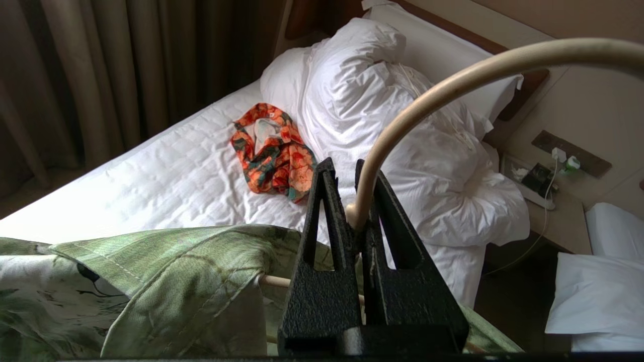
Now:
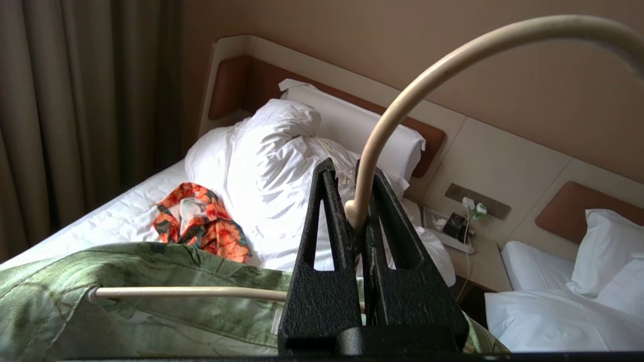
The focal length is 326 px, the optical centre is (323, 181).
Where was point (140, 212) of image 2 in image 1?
[218, 128]
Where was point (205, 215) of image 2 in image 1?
[280, 137]
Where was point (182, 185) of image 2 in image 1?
[257, 105]
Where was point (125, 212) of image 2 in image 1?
[205, 126]
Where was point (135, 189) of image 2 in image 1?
[213, 105]
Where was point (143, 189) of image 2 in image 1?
[221, 106]
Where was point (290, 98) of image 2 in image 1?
[374, 18]
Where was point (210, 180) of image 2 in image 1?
[285, 102]
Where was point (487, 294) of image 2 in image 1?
[561, 254]
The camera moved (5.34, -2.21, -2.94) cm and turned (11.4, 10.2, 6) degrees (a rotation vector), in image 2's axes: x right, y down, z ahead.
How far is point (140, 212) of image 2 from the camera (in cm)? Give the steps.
Match in image 1: (218, 128)
Lens distortion: small
Corrected for the turn = (218, 128) rotated by (-11.4, -10.2, -6) degrees = (149, 207)
Parallax in x = 149 - 140 = 9 px, too small to triangulate
Depth ≈ 116.3 cm
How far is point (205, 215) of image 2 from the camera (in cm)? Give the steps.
Match in image 1: (280, 137)
Lens distortion: small
Corrected for the turn = (280, 137) rotated by (-11.4, -10.2, -6) degrees = (218, 210)
Parallax in x = 218 - 205 = 13 px
Pixels from centre = 218 - 323 = -105 px
Depth = (focal length · move right - pixels from centre · move ahead) / parallax = (326 · 5.34 - (-105) · (-2.94)) / 13 = (1740.84 - 308.7) / 13 = 1432.14 / 13 = 110.2 cm
